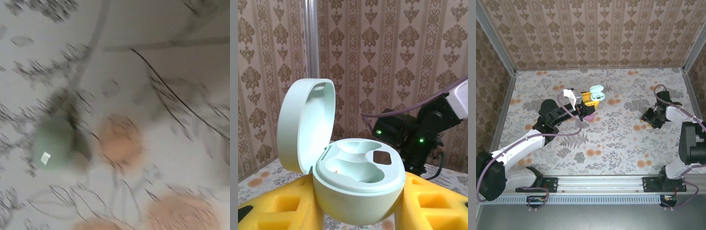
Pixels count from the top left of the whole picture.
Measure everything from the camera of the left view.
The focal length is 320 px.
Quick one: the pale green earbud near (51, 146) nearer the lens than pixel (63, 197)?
yes
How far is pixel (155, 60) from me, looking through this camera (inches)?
About 4.1 in.
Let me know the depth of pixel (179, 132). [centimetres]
10.8 cm.
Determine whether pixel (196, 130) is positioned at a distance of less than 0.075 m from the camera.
no
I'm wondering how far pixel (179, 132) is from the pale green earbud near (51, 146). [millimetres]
Looks like 45 mm.
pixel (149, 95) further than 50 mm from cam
yes
